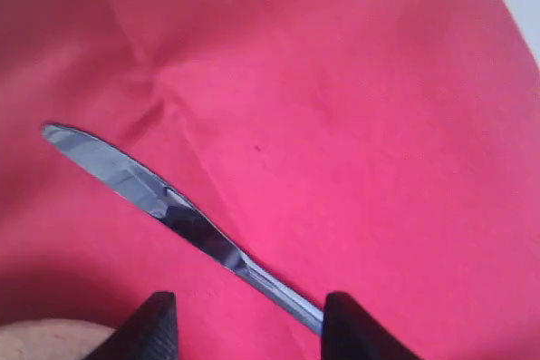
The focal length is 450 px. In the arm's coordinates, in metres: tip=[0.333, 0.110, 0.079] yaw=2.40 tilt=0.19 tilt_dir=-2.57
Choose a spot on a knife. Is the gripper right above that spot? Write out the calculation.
Knife: at (169, 212)
Spot straight below the gripper: (238, 236)
Gap right in the image ≈ -0.032 m
Gap up in the image ≈ 0.011 m
Image right, in the arm's axes = (cos(yaw), sin(yaw)) = (cos(2.40), sin(2.40)) = (-0.737, 0.675)
Image up, in the arm's axes = (-sin(yaw), cos(yaw)) = (-0.675, -0.737)
Move = gap right * image right + gap up * image up = -0.032 * (-0.737, 0.675) + 0.011 * (-0.675, -0.737) = (0.016, -0.030) m
Target = tip + move = (0.333, 0.110) + (0.016, -0.030) = (0.349, 0.080) m
Length of the move = sqrt(0.016^2 + (-0.030)^2) = 0.034 m
Lined up (within 0.02 m)? 0.034 >= 0.02, so no
